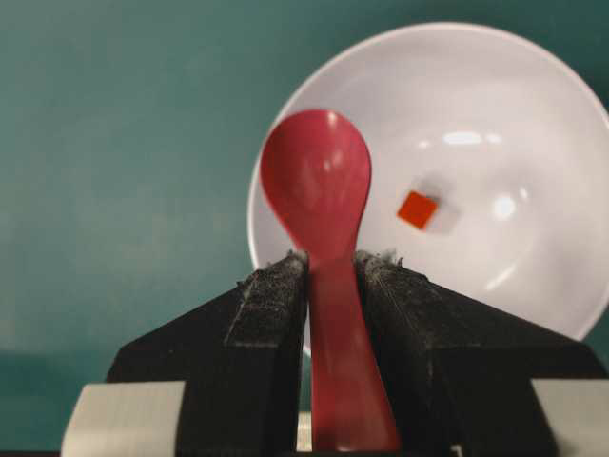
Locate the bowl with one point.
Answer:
[534, 115]
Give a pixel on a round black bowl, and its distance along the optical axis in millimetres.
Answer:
not in view
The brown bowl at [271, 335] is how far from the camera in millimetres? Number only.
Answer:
can't see any brown bowl
